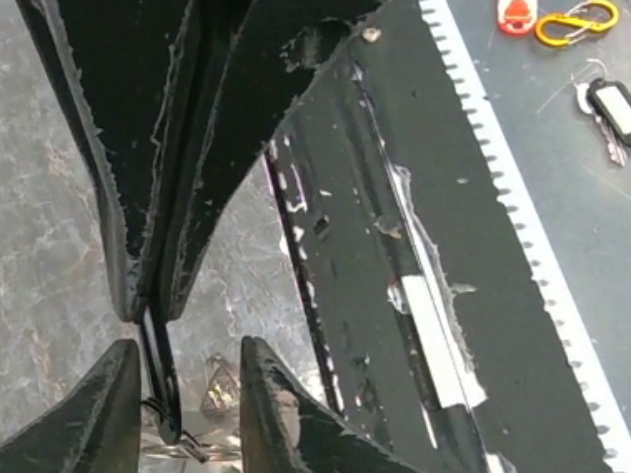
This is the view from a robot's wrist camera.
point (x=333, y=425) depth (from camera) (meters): 0.100
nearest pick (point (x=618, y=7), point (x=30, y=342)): point (x=30, y=342)
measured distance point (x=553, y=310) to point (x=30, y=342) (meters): 0.268
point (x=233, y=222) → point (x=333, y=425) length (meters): 0.303
